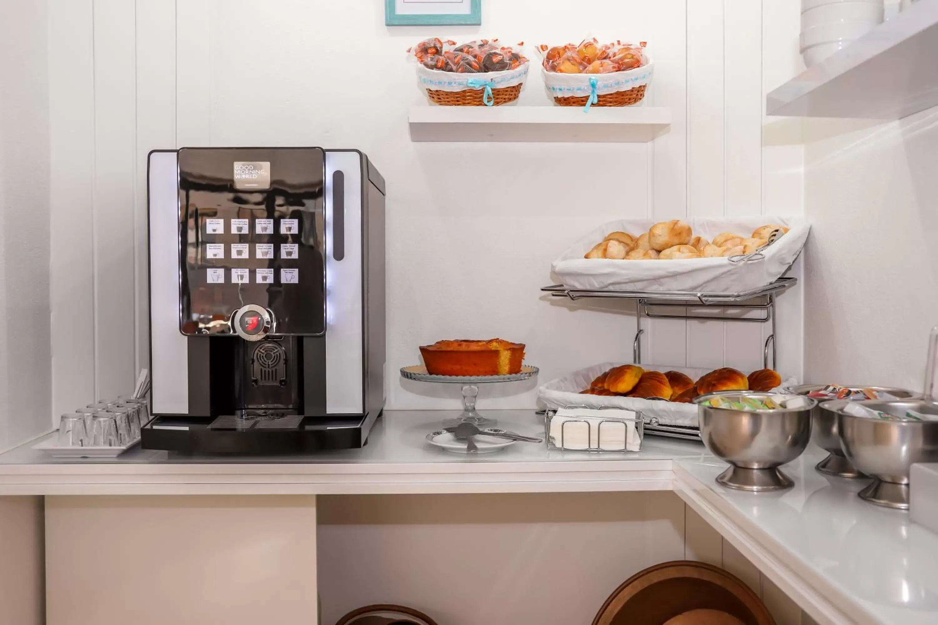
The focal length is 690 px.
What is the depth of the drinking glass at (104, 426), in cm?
119.0
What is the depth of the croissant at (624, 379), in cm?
136.4
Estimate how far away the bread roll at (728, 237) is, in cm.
140.9
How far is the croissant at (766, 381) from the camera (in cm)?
132.7
